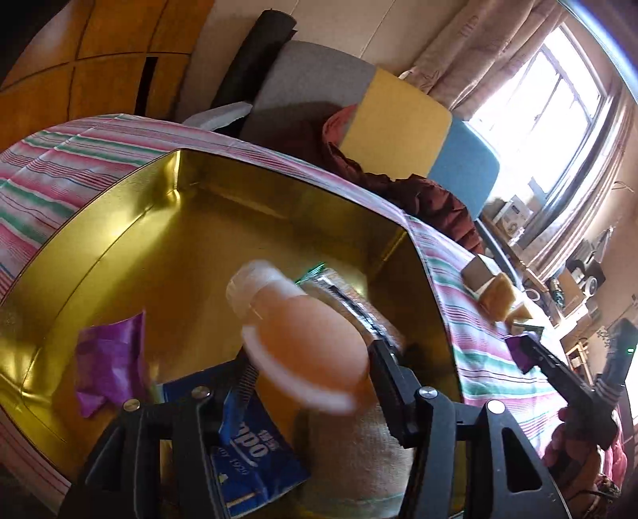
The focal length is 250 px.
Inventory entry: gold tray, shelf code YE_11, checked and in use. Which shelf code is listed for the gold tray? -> YE_11
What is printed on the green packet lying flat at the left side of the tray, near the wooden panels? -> That packet is purple, and no print is readable.
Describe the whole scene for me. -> A black gripper reaches over a shiny gold tray holding several small items, including a blurred bottle and some packets, on a table with a striped cloth. Behind the table are a seat back in grey, yellow and blue, wooden panels and a bright window with curtains. A hand holding a black device shows at the right edge.
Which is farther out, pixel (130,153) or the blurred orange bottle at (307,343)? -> Pixel (130,153).
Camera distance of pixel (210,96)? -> 0.888m.
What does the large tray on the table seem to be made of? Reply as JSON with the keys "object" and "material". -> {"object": "large tray", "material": "shiny metal"}
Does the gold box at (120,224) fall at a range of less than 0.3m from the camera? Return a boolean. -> True
